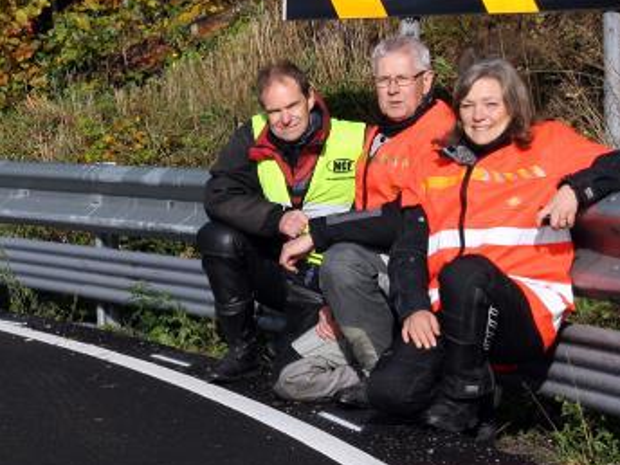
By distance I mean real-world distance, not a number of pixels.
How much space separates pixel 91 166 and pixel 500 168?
410 cm

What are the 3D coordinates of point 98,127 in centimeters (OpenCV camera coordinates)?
(-164, -82, 1646)

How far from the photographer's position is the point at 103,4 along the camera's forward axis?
2153 centimetres

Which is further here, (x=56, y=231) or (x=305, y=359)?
(x=56, y=231)

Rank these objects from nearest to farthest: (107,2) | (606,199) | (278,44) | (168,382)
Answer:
(606,199) < (168,382) < (278,44) < (107,2)

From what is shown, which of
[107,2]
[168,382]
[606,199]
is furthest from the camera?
[107,2]

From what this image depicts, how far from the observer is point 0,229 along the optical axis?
13504 mm

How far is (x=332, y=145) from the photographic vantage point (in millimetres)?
9153

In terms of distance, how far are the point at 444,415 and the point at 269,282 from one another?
1.76 metres

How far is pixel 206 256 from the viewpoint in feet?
30.5

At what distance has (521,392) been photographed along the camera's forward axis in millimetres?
8047

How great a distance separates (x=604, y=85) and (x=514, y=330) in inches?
164

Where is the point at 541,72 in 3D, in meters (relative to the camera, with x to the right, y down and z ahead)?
(1.37, -0.95, 12.74)

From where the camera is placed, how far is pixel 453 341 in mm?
7379

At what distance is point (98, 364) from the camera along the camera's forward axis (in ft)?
31.5

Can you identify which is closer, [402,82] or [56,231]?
[402,82]

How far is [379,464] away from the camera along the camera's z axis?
7.25 meters

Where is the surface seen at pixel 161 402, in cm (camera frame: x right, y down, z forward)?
(-60, 69, 859)

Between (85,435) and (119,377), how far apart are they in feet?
4.52

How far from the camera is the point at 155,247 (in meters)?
12.0

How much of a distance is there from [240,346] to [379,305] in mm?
1058

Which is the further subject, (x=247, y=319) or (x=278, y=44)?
(x=278, y=44)

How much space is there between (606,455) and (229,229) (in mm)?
2446
